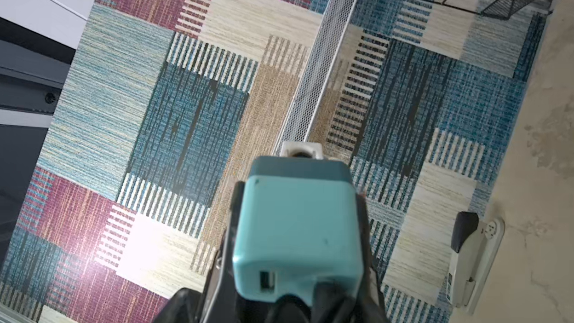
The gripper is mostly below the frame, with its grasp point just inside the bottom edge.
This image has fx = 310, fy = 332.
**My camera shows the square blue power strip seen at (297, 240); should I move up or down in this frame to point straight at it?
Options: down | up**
up

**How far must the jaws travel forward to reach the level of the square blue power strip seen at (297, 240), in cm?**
0.7cm.

